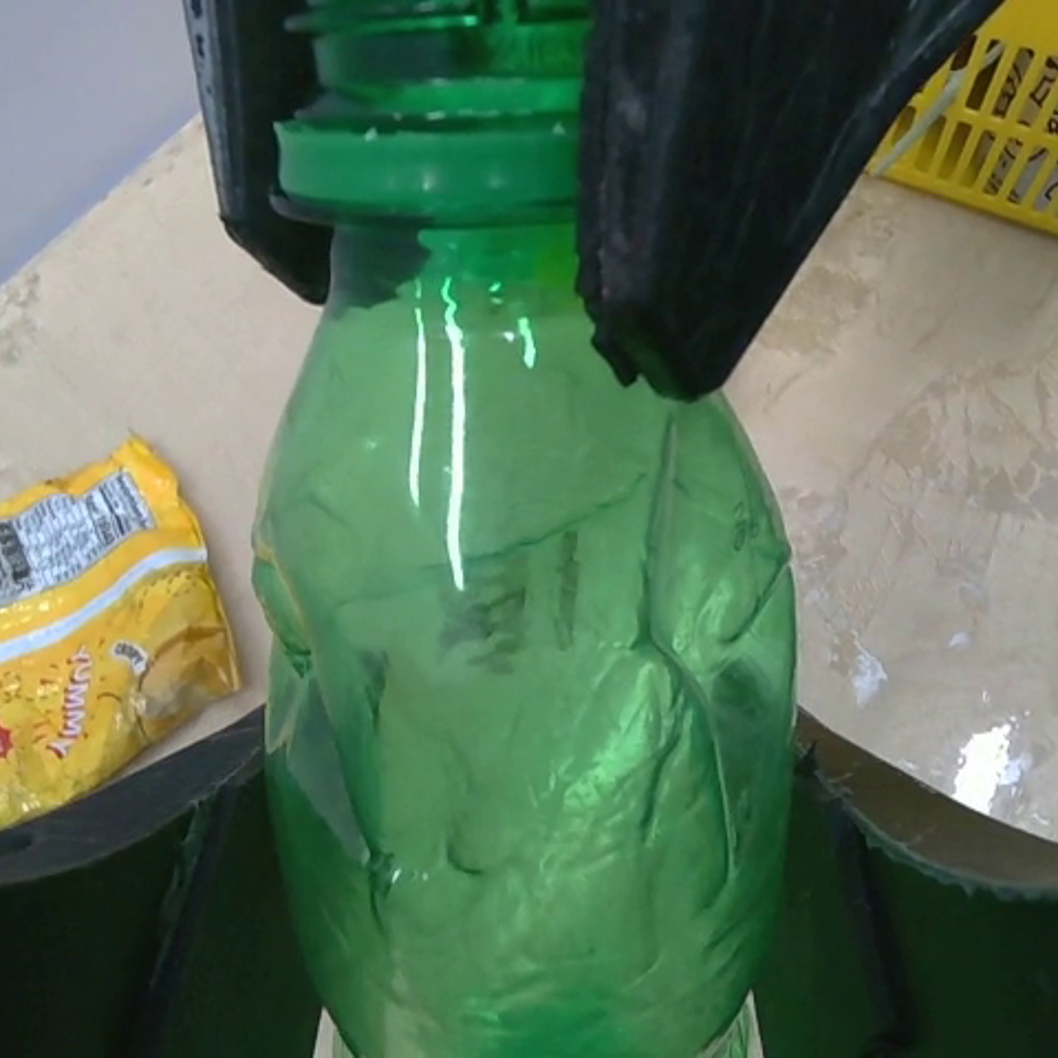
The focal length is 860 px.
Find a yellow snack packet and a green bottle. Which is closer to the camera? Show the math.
Yellow snack packet: pixel (51, 638), depth ≈ 39.5 cm
Green bottle: pixel (525, 585), depth ≈ 7.4 cm
Compare the depths: 7.4 < 39.5
Closer to the camera: green bottle
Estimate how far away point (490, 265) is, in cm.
7.1
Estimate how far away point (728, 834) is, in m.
0.083
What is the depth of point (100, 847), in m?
0.072
